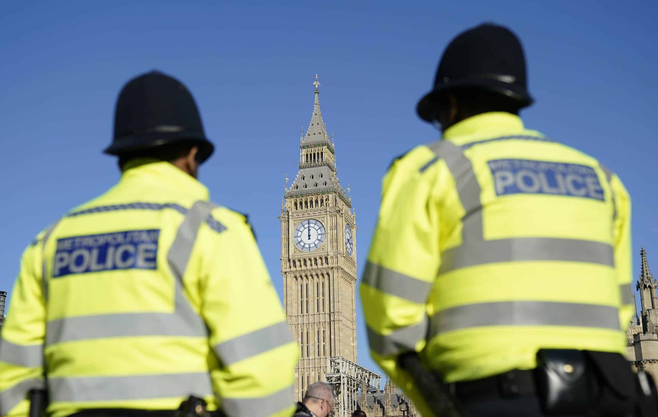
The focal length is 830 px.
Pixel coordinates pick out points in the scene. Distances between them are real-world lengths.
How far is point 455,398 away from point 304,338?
6866cm

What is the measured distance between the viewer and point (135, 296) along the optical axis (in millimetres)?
2986

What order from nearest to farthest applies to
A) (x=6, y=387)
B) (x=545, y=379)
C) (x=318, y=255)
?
(x=545, y=379) → (x=6, y=387) → (x=318, y=255)

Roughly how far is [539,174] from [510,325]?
1.88 ft

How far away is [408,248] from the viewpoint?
9.55 ft

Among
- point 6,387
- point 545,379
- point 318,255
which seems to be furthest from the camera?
point 318,255

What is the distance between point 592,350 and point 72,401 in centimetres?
182

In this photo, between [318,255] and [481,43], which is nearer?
[481,43]

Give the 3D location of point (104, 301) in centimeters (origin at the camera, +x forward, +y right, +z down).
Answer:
(301, -82, 34)

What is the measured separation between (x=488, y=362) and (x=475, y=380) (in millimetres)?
80

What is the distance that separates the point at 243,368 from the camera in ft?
9.66

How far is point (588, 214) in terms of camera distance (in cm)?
296

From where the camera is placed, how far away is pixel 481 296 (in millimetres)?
2816

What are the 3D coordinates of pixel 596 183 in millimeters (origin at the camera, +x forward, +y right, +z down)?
(3062, 992, -93)

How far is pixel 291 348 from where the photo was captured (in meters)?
3.08

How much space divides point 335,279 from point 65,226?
66.9 meters

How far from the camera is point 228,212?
318cm

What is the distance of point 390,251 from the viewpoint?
2.95m

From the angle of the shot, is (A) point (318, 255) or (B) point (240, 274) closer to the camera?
(B) point (240, 274)

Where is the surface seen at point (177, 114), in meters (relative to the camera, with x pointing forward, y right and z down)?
(3.42, -0.63, -0.39)

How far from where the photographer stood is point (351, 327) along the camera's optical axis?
74.4 m

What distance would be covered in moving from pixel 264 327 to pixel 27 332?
97 cm

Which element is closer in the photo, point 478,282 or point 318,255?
point 478,282
